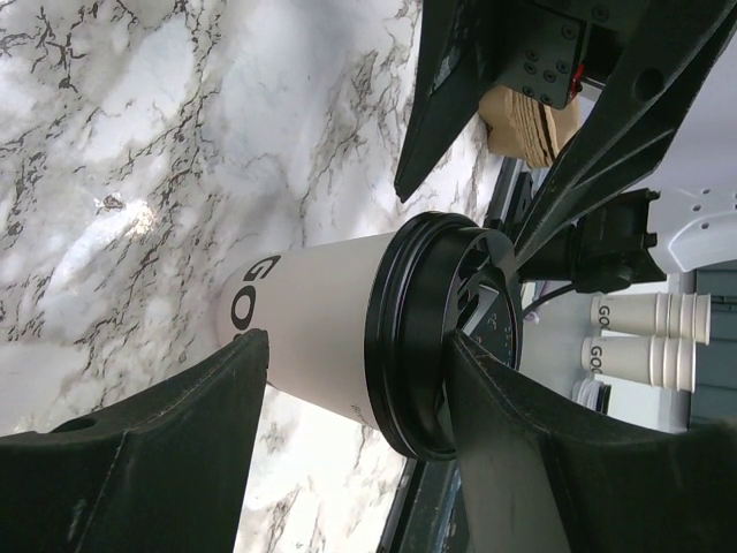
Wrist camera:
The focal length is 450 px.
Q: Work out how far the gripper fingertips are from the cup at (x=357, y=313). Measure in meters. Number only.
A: 0.010
